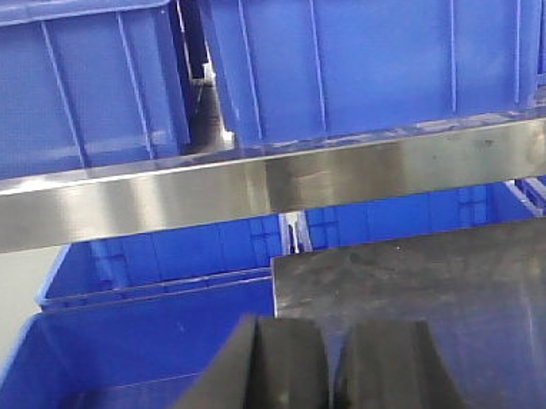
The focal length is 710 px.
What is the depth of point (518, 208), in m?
1.276
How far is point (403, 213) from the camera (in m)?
1.432
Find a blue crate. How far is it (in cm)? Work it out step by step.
Pixel: (326, 46)
Edge pixels: (211, 49), (539, 11)
Apparent size = √((539 − 211)² + (49 − 11)²) = 330 px
Real size ≈ 31.6 cm
Depth = focal length × real size ÷ apparent size = 710 × 31.6 ÷ 330 = 68.0 cm
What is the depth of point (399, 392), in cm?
9.3
